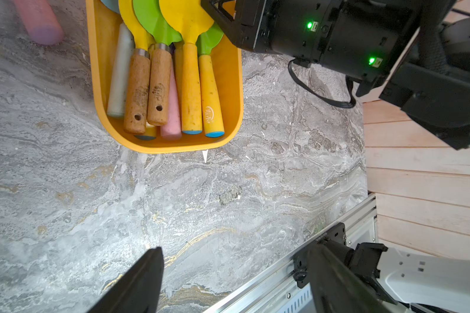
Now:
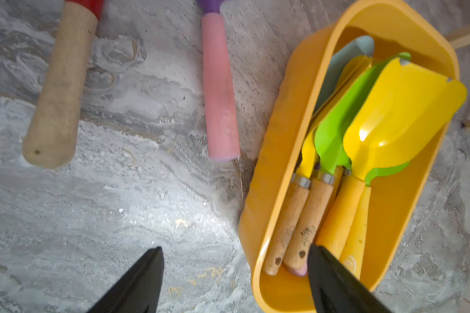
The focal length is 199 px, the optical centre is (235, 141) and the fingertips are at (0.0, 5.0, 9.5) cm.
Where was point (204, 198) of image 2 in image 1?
[62, 99]
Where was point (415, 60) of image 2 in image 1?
out of view
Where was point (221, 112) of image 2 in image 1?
out of view
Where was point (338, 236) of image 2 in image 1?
[189, 92]
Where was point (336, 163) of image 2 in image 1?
[166, 35]
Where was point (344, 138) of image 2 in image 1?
[162, 13]
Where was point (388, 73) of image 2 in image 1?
out of view
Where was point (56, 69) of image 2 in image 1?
out of view
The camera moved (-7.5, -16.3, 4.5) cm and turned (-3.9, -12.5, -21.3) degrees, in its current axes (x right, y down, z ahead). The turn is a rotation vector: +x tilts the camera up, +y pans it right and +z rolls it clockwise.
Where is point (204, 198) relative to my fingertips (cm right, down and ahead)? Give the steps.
Same point in image 1: (62, 99)
Lens distortion: small
Corrected for the turn = (62, 99) rotated by (3.9, 12.5, 21.3) degrees = (148, 45)
Parallax in y = 45 - 198 = -153 px
Pixels from centre = 45 - 141 = -96 px
Depth = (focal length × move down - pixels from centre × move ahead) / parallax = (199 × (-16.3) - (-96) × 4.5) / (-153) = (-3243.7 - (-432)) / (-153) = -2811.7 / (-153) = 18.4 cm
Right of the camera ≈ -2.9 cm
Down from the camera ≈ 5.0 cm
From the fingertips = (right, down, depth) - fingertips = (-2.9, 5.0, 18.4) - (0.0, 5.0, 9.5) = (-2.9, 0.0, 8.9) cm
Would the fingertips close on that exact spot? no
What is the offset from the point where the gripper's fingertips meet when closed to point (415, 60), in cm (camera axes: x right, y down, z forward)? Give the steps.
Same point in image 1: out of view, so can't triangulate
Depth ≈ 18.3 cm
Right of the camera ≈ 16.6 cm
Down from the camera ≈ -7.0 cm
From the fingertips = (right, down, depth) - fingertips = (16.6, -7.0, 18.3) - (0.0, 5.0, 9.5) = (16.6, -12.0, 8.8) cm
Would the fingertips close on that exact spot? no
